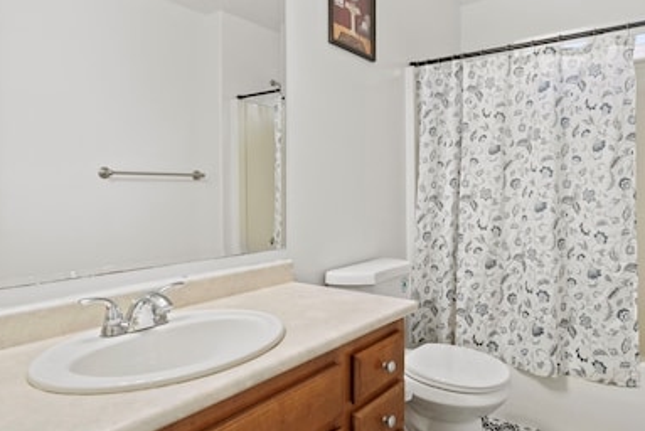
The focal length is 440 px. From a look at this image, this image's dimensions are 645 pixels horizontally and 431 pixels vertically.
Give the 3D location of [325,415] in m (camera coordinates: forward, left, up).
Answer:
(1.06, -0.02, -0.47)

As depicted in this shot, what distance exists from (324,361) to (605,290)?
138 centimetres

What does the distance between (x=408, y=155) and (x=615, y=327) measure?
4.23 feet

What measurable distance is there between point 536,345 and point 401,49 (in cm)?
165

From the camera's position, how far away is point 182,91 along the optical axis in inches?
54.9

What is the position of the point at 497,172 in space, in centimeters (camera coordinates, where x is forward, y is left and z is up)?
(204, -87, 21)

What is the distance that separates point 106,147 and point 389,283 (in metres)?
1.21

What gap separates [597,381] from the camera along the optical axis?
1.78 metres

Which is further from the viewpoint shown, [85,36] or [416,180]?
[416,180]

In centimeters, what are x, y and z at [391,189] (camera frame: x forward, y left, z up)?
(227, -38, 14)

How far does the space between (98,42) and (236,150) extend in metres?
0.48

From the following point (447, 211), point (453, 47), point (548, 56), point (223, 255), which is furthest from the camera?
point (453, 47)

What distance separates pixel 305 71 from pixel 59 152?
92 centimetres

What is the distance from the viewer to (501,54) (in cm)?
201

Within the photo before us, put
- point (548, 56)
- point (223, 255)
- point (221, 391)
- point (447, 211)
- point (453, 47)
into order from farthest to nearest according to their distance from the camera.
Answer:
point (453, 47), point (447, 211), point (548, 56), point (223, 255), point (221, 391)

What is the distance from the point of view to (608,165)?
67.1 inches

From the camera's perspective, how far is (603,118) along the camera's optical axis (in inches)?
67.6

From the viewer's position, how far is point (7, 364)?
994 millimetres

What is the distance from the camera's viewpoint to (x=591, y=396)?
180 centimetres

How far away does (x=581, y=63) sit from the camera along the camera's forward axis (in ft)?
5.80

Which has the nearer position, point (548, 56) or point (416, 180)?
point (548, 56)

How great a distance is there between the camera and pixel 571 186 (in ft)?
5.96

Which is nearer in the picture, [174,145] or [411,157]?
[174,145]
